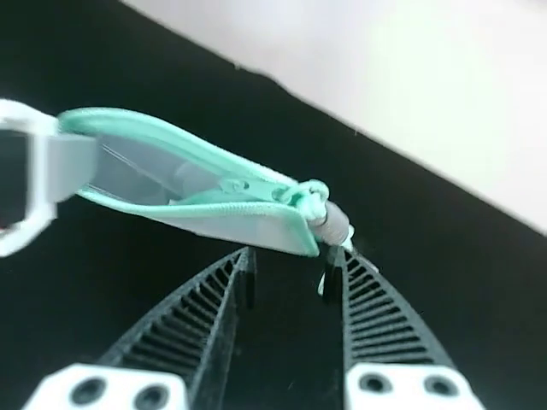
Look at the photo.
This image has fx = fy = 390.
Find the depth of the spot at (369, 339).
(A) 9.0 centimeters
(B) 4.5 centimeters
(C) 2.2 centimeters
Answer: (A) 9.0 centimeters
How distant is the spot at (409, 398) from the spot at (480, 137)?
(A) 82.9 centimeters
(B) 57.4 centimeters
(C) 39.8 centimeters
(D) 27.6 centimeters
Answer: (C) 39.8 centimeters
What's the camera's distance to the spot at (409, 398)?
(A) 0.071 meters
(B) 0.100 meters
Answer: (A) 0.071 meters
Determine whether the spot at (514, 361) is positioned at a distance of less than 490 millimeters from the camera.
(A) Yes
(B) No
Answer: (A) Yes
